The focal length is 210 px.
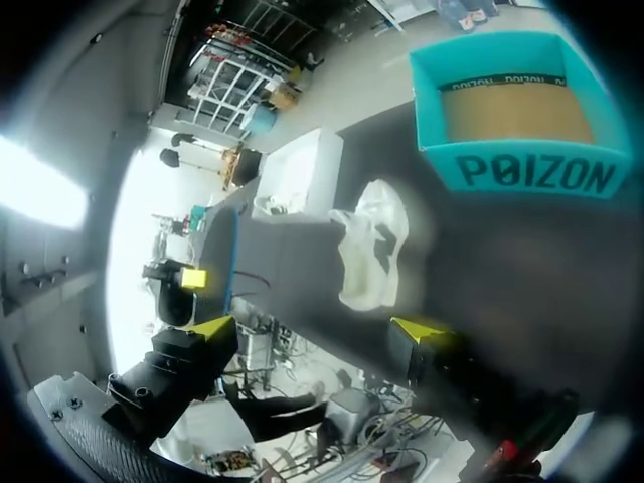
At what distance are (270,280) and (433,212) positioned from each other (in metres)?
0.662

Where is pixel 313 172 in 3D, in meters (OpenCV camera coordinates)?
(-0.005, -0.194, 0.567)

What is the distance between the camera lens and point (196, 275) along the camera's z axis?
9.48 inches

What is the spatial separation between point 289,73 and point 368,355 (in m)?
3.701

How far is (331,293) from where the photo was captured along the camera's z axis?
22.36 inches

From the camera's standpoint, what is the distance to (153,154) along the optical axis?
3316 millimetres

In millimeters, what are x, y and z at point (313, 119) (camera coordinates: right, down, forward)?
(-24, -1528, 2317)

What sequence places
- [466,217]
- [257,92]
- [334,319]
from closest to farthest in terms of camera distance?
1. [466,217]
2. [334,319]
3. [257,92]

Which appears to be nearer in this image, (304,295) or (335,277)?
(335,277)

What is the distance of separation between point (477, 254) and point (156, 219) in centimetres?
192.9

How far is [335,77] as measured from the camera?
2154 millimetres

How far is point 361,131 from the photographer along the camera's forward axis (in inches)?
22.95

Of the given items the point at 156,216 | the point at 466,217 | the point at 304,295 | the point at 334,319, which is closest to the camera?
the point at 466,217

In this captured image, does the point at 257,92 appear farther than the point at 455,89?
Yes

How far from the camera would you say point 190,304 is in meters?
0.310

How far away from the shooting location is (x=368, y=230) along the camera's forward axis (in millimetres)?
394

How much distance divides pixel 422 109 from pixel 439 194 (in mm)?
179

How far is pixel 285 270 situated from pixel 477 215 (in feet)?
2.079

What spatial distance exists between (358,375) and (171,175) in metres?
4.734

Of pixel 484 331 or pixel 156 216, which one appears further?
pixel 156 216

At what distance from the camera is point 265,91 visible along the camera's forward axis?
10.480ft

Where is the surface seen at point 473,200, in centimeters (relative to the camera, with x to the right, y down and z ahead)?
(30.1, -8.0, 31.7)

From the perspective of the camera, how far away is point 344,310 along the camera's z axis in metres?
0.522
